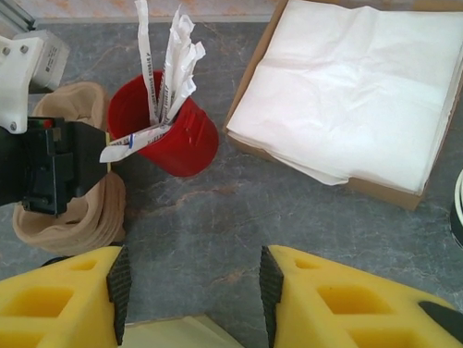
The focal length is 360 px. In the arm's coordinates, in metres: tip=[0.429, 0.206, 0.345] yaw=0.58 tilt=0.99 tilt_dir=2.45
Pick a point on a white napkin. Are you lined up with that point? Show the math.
White napkin: at (348, 96)
Where the gripper would land, going straight down: (325, 296)
Gap right in the image: about 0.058 m
Gap up in the image: about 0.193 m
Image right, in the arm's axes = (cos(yaw), sin(yaw)) = (cos(0.58), sin(0.58)) = (0.836, 0.548)
Image up, in the arm's axes = (-sin(yaw), cos(yaw)) = (-0.548, 0.836)
Move = gap right * image right + gap up * image up = 0.058 * (0.836, 0.548) + 0.193 * (-0.548, 0.836) = (-0.057, 0.193) m
New position = tip + move = (0.429, 0.206) + (-0.057, 0.193) = (0.372, 0.399) m
Distance to move = sqrt((-0.057)^2 + 0.193^2) = 0.201 m
Lined up (within 0.02 m)? 0.201 >= 0.02, so no
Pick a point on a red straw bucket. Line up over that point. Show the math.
Red straw bucket: at (184, 152)
Where the gripper would land, going straight down: (325, 296)
Gap right in the image: about -0.124 m
Gap up in the image: about 0.150 m
Image right, in the arm's axes = (cos(yaw), sin(yaw)) = (cos(0.58), sin(0.58)) = (0.836, 0.548)
Image up, in the arm's axes = (-sin(yaw), cos(yaw)) = (-0.548, 0.836)
Move = gap right * image right + gap up * image up = -0.124 * (0.836, 0.548) + 0.150 * (-0.548, 0.836) = (-0.186, 0.057) m
New position = tip + move = (0.429, 0.206) + (-0.186, 0.057) = (0.243, 0.263) m
Distance to move = sqrt((-0.186)^2 + 0.057^2) = 0.195 m
Lined up before moving (within 0.02 m)? 0.195 >= 0.02, so no
